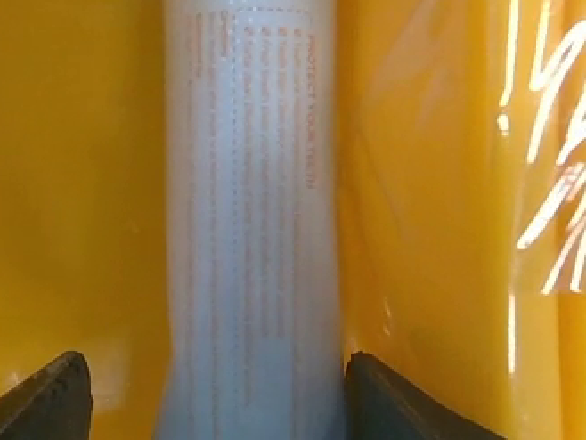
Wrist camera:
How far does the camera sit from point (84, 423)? 13.1 cm
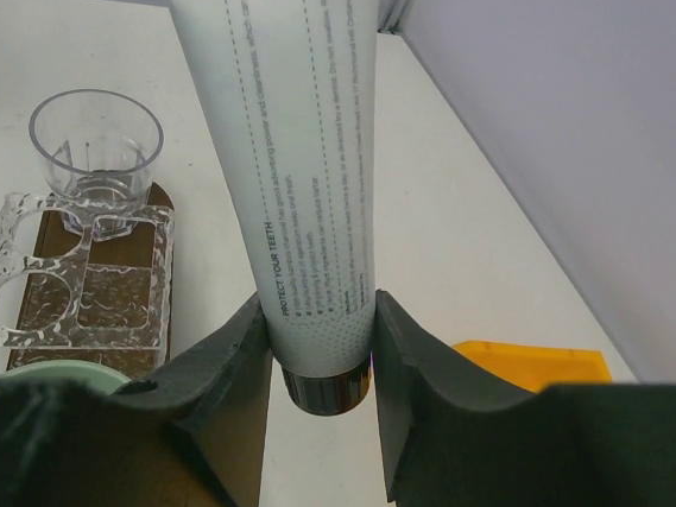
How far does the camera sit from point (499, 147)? 69.6 cm
